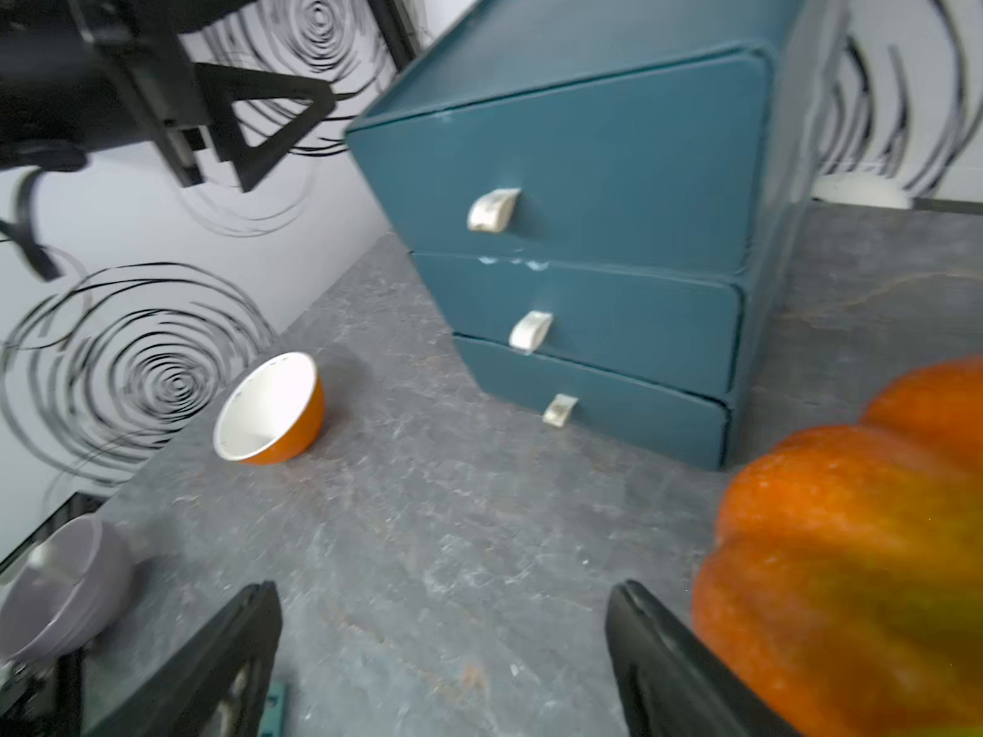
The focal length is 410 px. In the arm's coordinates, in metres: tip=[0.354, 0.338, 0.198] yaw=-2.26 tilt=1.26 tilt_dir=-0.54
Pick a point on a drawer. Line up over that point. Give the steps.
Drawer: pixel (649, 326)
Spot straight below the gripper: (592, 708)
Gap right in the image ≈ 0.077 m
Gap up in the image ≈ 0.119 m
Image right, in the arm's axes = (cos(yaw), sin(yaw)) = (cos(-2.26), sin(-2.26)) = (-0.636, -0.772)
Image up, in the arm's axes = (-sin(yaw), cos(yaw)) = (0.772, -0.636)
Move = gap right * image right + gap up * image up = 0.077 * (-0.636, -0.772) + 0.119 * (0.772, -0.636) = (0.043, -0.135) m
Target = tip + move = (0.354, 0.338) + (0.043, -0.135) = (0.397, 0.203) m
Length of the move = sqrt(0.043^2 + (-0.135)^2) = 0.142 m
Lined up before moving (within 0.02 m)? 0.142 >= 0.02, so no
